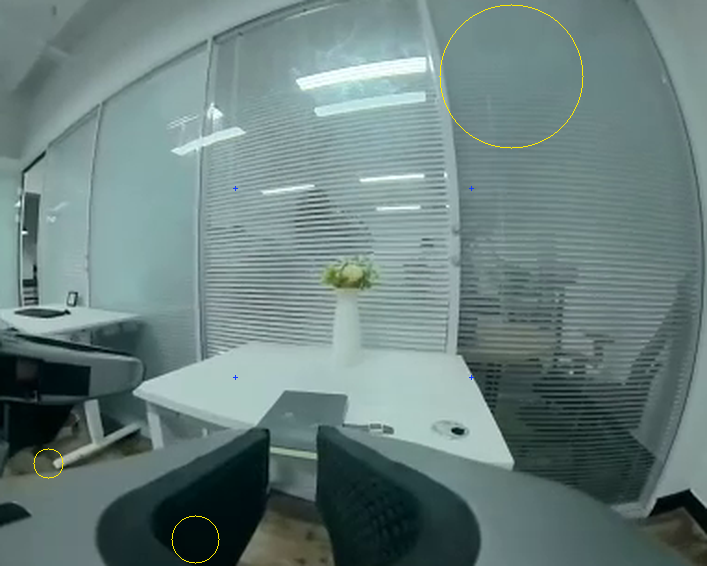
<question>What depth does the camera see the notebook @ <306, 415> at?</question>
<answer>Roughly 47 cm.</answer>
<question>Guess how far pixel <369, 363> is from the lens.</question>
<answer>Roughly 83 cm.</answer>
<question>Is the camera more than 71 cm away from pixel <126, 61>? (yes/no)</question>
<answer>Yes.</answer>
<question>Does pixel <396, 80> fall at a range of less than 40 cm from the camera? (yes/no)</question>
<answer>No.</answer>
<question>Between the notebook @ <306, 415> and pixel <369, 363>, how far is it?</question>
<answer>Roughly 38 cm.</answer>
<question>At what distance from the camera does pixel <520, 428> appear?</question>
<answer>Roughly 90 cm.</answer>
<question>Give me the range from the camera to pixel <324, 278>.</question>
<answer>Roughly 86 cm.</answer>
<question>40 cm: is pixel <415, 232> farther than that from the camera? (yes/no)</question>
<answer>Yes.</answer>
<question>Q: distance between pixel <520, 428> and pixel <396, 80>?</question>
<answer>Roughly 136 cm.</answer>
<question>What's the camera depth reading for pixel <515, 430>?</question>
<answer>Roughly 91 cm.</answer>
